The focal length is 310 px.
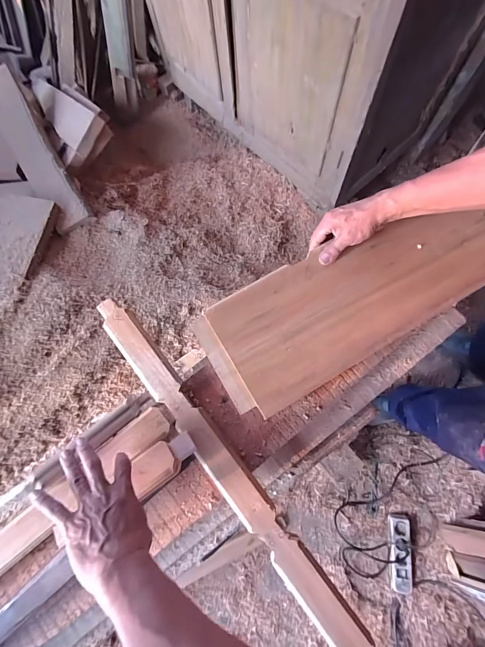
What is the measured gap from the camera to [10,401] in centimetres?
91.3

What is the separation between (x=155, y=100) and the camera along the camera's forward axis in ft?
4.966

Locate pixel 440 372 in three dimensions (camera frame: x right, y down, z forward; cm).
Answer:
(71.6, 17.9, 114.4)

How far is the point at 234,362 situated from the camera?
0.494m

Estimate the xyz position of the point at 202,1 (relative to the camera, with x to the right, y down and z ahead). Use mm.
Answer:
(-123, -960, 935)

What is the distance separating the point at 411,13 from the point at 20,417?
1371 mm

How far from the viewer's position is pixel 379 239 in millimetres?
547

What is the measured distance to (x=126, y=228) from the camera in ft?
3.579

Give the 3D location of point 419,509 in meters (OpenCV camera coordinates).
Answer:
(0.616, 0.651, 1.096)

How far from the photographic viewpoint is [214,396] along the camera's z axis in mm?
515

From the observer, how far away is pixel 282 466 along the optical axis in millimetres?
529

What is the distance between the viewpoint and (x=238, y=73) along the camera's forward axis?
1.002 meters

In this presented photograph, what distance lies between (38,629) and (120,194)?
1.228m

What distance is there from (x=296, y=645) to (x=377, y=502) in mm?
559

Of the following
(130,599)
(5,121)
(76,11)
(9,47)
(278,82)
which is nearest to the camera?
(130,599)

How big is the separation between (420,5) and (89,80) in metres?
1.584

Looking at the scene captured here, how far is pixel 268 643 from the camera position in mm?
1055

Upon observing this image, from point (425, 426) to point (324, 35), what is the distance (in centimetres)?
99.6

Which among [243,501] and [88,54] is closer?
[243,501]

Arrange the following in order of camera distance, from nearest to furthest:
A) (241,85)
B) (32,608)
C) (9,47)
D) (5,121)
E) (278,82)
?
1. (32,608)
2. (278,82)
3. (241,85)
4. (5,121)
5. (9,47)

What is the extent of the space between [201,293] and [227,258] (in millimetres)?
200

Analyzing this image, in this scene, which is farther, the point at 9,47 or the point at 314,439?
the point at 9,47

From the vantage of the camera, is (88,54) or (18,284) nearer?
(18,284)
